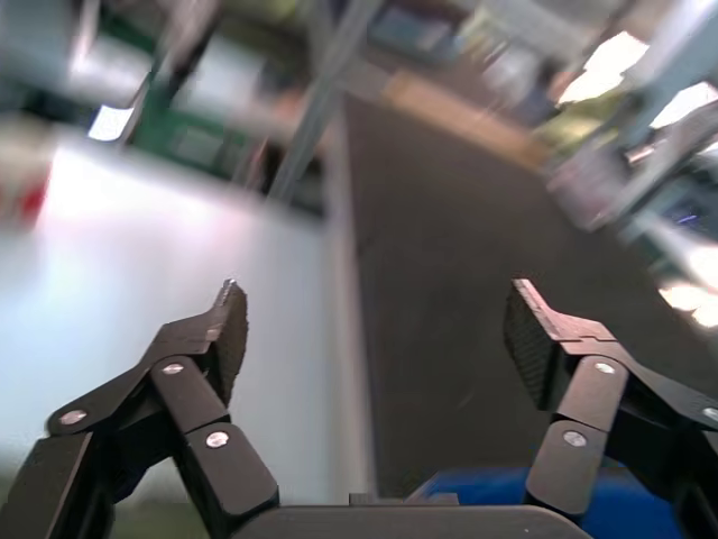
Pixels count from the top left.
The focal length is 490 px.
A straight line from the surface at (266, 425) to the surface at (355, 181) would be 32 cm long.
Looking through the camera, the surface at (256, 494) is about 7 cm away.
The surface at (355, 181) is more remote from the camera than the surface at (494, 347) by 13 cm.
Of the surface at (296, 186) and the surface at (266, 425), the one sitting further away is the surface at (296, 186).
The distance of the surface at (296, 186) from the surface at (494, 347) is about 85 cm.
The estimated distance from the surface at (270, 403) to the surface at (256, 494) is 54 cm.
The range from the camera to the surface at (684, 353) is 68 cm.
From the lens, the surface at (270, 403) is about 59 cm away.
